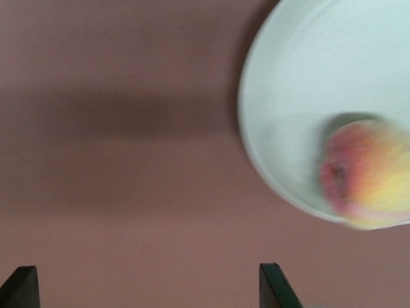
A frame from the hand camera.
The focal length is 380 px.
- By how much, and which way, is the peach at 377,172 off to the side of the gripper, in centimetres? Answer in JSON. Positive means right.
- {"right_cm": 15.2}
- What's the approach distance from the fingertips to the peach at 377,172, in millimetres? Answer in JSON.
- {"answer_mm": 95}
